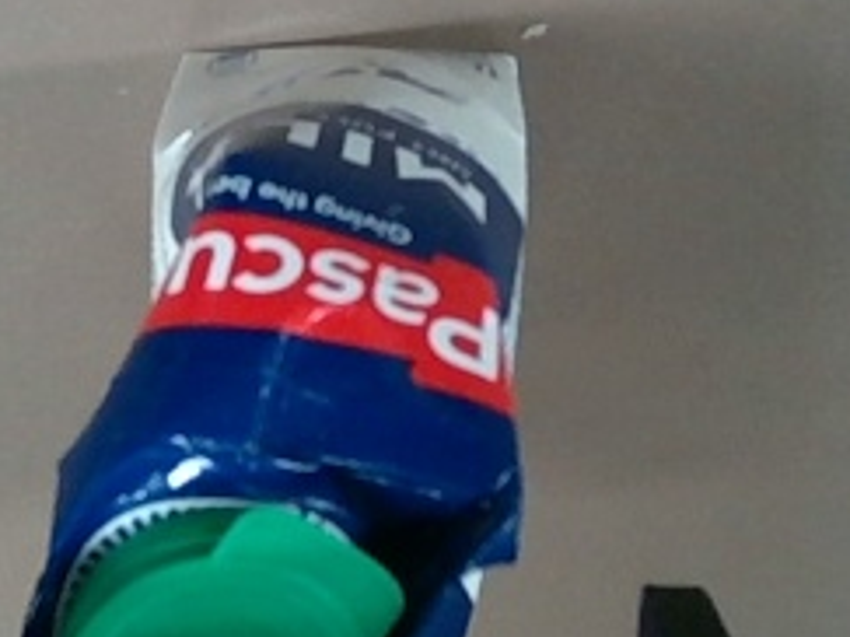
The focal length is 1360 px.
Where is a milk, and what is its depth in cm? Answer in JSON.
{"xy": [288, 502], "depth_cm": 13.3}
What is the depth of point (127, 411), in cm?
14.2
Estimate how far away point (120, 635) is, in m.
0.127
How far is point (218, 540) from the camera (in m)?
0.129
